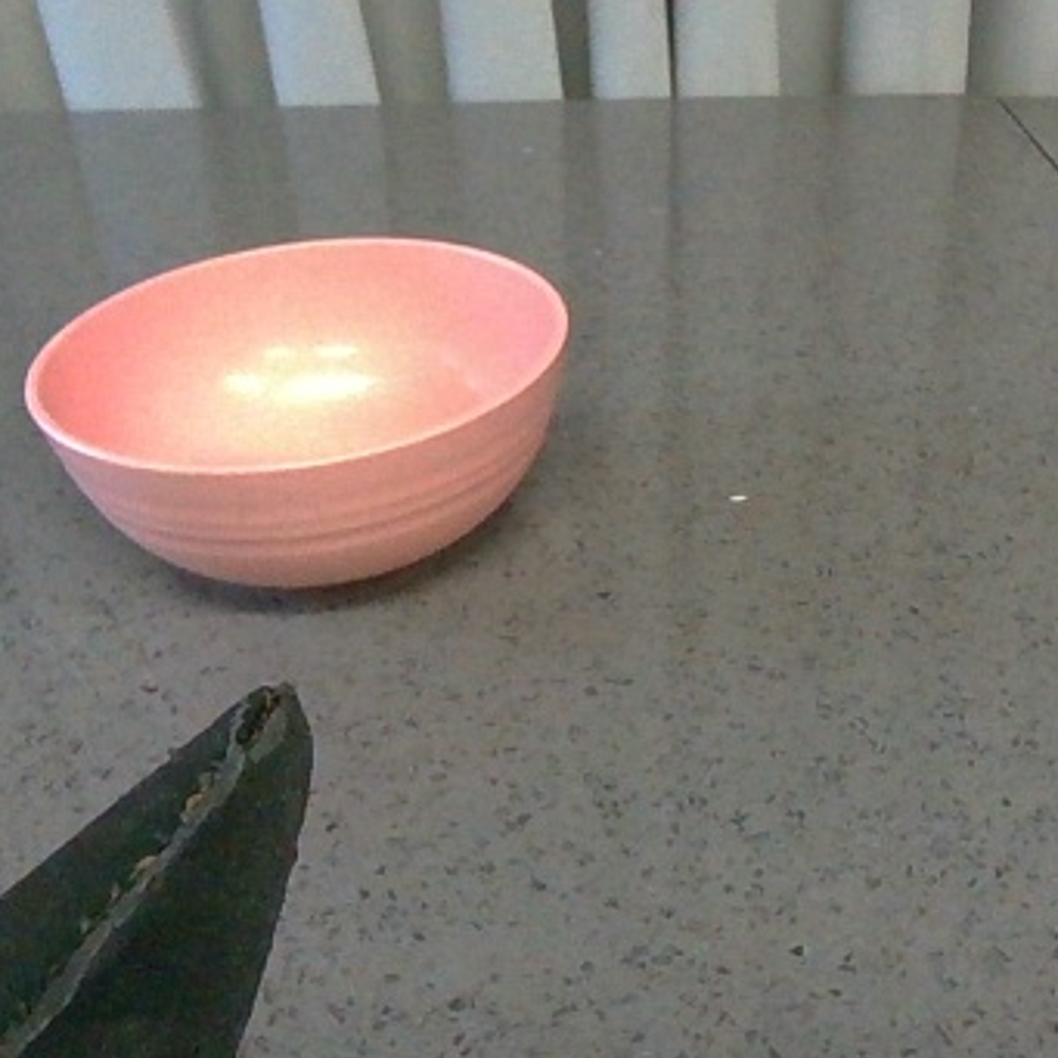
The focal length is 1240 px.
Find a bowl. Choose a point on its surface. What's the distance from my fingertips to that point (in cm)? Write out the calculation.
Where the fingertips would meet: pixel (768, 711), depth ≈ 10.0 cm
Bowl: pixel (293, 411), depth ≈ 38.6 cm
Forward = object depth − fingertip depth = 38.6 − 10.0 = 28.6 cm
Right of the fingertips ≈ -12.6 cm
Down from the fingertips ≈ -3.0 cm
Straight-line distance = √(forward² + right² + down²) = √(28.6² + (-12.6)² + (-3.0)²) = 31.4 cm
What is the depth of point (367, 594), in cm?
32.2
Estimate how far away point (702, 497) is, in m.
0.360
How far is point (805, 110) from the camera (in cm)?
69.8
